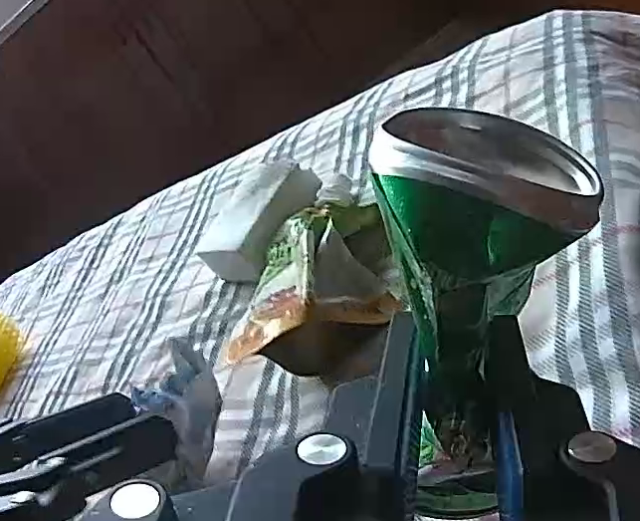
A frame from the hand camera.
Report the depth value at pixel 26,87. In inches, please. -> 55.4 inches.
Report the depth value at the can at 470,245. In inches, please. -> 3.9 inches.
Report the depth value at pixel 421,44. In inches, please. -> 62.0 inches.
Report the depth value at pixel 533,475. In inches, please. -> 3.1 inches.
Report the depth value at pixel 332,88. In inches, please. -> 62.8 inches.
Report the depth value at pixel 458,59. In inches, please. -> 15.9 inches.
